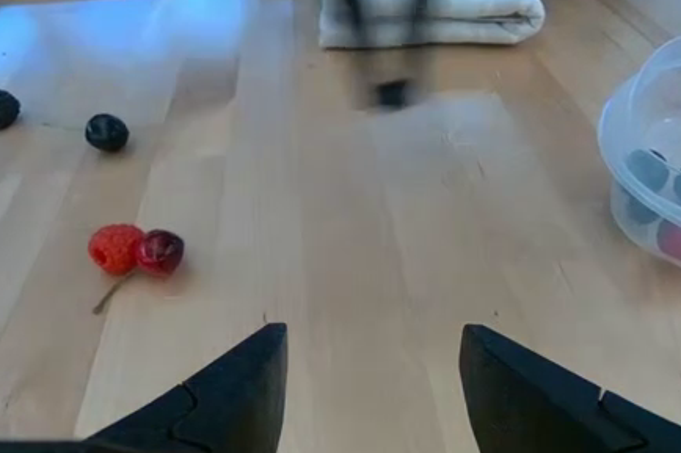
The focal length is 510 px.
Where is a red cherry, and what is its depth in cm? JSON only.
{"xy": [160, 246], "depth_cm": 24.0}
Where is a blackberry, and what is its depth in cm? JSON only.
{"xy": [0, 105], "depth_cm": 34.6}
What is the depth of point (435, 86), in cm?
36.6
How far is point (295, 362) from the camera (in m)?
0.210
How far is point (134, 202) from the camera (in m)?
0.288
